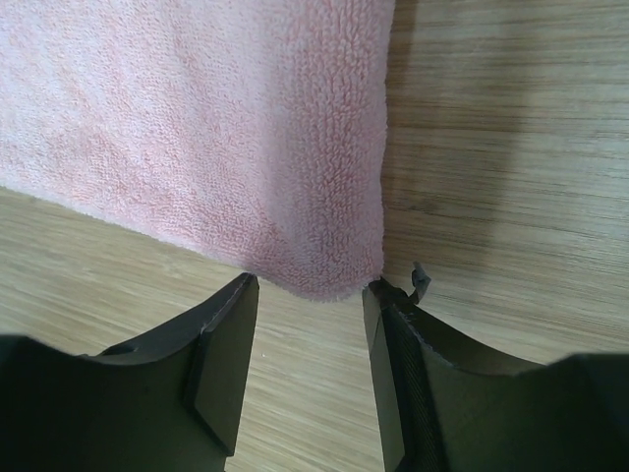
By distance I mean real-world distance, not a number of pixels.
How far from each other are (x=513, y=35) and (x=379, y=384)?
0.101 meters

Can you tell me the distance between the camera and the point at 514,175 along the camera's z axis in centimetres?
11.1

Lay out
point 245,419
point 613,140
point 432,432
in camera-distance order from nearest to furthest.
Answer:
point 432,432 < point 613,140 < point 245,419

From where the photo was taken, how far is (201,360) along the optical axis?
0.079m

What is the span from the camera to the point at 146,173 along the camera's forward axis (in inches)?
5.68

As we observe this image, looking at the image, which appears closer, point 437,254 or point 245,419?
point 437,254

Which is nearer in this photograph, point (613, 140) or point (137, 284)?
point (613, 140)

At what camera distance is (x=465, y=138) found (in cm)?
11.2

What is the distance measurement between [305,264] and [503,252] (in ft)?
0.213

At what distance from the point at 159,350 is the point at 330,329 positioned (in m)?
0.108

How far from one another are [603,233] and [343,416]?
14.7 centimetres

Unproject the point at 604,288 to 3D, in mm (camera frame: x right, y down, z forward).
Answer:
(87, 16, 115)

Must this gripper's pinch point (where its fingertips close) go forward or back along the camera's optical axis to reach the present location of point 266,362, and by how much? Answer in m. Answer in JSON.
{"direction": "forward", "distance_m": 0.055}

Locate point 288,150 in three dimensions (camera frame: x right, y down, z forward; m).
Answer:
(-0.009, -0.026, 0.119)

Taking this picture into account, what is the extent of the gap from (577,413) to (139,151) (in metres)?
0.148

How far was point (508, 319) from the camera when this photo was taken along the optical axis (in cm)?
13.3

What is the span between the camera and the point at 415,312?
102mm

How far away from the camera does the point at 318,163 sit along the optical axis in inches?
4.61

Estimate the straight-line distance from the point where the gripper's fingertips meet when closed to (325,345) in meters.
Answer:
0.045

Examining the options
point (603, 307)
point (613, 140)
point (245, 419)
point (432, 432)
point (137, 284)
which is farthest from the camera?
point (245, 419)

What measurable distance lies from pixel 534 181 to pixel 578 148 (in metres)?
0.013

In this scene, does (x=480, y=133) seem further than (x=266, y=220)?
No

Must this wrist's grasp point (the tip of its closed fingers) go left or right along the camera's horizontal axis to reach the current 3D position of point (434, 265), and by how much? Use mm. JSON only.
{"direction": "right", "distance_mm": 45}

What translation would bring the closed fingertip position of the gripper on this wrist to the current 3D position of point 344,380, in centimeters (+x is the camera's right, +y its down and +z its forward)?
(1.6, 5.1, 3.5)

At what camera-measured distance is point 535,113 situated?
0.102 m

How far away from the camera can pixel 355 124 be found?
112 millimetres

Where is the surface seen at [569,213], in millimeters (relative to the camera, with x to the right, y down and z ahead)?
(73, -6, 109)
